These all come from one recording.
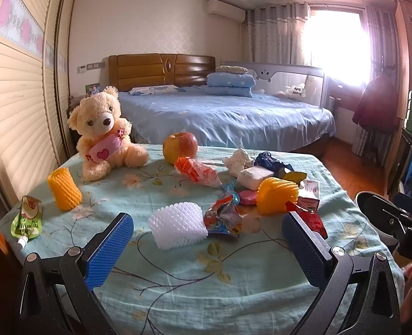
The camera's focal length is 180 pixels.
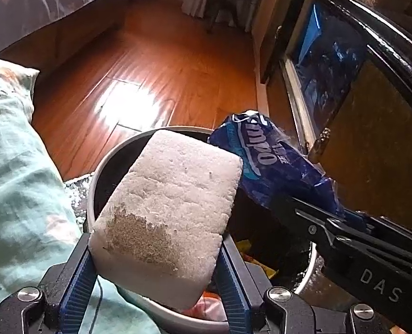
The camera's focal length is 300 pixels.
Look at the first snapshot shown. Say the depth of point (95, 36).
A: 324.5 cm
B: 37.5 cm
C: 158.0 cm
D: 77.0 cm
C

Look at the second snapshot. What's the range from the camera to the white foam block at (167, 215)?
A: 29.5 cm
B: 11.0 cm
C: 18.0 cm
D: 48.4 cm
B

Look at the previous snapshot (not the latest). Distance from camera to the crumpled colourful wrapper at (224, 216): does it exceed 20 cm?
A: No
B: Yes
B

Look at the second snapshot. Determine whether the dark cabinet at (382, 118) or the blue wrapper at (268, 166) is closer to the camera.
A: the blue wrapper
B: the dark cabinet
A

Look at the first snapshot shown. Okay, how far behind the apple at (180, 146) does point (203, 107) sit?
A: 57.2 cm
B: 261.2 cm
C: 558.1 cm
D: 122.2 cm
A

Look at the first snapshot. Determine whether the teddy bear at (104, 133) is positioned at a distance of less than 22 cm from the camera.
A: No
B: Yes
A

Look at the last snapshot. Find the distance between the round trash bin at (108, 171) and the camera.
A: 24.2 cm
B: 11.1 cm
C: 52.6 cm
A

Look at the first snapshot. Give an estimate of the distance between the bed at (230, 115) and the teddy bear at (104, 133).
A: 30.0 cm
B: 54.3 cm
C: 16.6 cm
B

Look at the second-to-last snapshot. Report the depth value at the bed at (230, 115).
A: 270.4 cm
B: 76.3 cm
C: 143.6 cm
B

